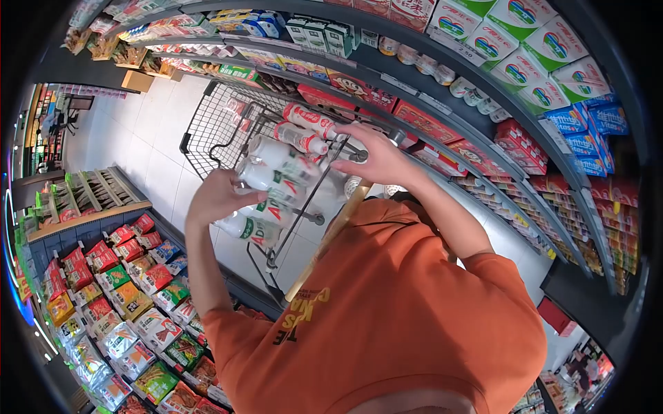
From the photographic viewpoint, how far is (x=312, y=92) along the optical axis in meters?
0.91

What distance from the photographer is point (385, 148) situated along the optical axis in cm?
31.2

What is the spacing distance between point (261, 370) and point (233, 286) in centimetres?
154.8

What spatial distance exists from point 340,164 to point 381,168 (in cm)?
6.4

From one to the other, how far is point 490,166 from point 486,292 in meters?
0.71

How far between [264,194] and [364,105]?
699mm

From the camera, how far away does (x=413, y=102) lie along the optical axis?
572mm

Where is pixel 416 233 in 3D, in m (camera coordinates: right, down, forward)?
(0.173, 0.043, 0.396)

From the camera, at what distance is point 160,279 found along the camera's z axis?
1.17 meters

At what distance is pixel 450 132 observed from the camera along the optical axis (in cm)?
63.6

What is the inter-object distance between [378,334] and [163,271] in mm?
1755

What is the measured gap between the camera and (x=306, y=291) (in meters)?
0.33

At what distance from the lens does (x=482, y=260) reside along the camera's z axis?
0.31 meters

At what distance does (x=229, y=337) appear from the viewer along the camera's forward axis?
10.17 inches

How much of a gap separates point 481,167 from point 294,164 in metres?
0.82

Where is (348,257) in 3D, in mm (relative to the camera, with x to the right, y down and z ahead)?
(34, 80, 366)

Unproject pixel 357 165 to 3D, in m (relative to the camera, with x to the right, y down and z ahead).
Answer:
(0.044, -0.073, 0.327)

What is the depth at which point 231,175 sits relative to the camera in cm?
32.1
